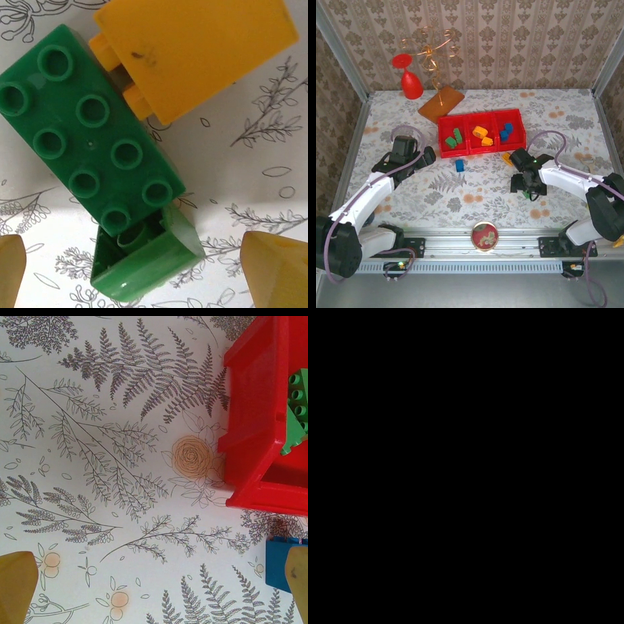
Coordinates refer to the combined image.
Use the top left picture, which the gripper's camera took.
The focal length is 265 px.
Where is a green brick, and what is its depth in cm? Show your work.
Pixel: (84, 129)
Endpoints: (23, 56), (154, 210)
Size in the image = sqrt((154 - 23)^2 + (210 - 56)^2) = 202 px
Actual size ≈ 6.1 cm
Distance = focal length * actual size / size in the image = 265 * 6.1 / 202 = 8.0 cm
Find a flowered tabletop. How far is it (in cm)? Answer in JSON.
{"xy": [290, 186], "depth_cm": 10.8}
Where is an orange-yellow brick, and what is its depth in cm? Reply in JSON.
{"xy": [196, 44], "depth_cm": 6.1}
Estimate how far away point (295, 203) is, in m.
0.111
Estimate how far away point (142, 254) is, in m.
0.081
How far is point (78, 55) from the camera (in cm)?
7.2
